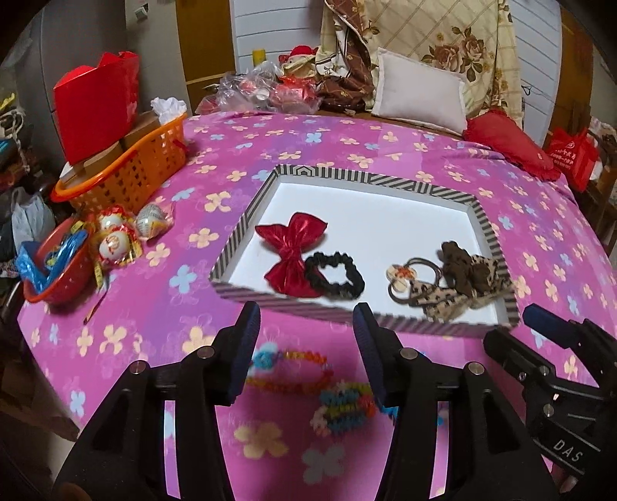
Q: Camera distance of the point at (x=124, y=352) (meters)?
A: approx. 0.194 meters
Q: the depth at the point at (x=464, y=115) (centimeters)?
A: approx. 70.4 centimeters
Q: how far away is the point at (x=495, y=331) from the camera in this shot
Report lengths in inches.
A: approx. 3.9 inches
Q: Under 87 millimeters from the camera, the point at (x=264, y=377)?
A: nope
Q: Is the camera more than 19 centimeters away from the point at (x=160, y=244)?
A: yep
